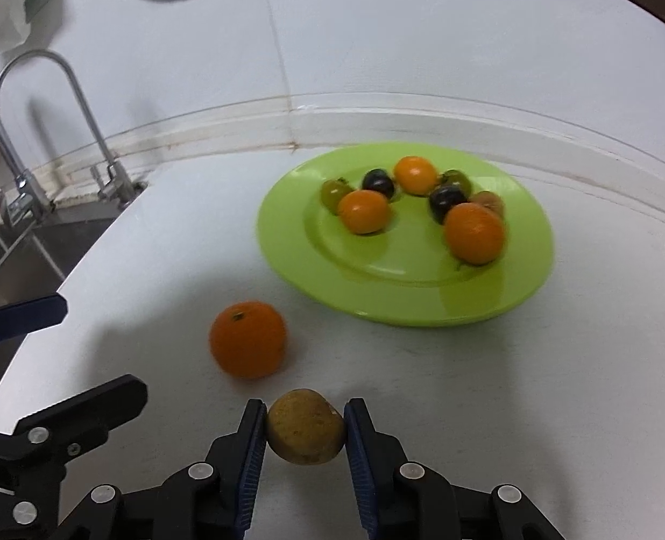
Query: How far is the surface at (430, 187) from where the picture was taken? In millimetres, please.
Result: approximately 252 millimeters
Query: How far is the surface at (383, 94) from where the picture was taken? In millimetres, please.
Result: approximately 322 millimeters
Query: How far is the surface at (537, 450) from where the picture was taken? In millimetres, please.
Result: approximately 121 millimeters
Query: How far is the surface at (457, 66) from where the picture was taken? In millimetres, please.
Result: approximately 278 millimeters
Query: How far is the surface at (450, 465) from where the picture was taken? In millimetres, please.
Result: approximately 124 millimeters
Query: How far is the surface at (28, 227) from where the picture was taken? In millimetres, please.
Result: approximately 429 millimeters
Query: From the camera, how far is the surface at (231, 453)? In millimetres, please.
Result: approximately 78 millimeters
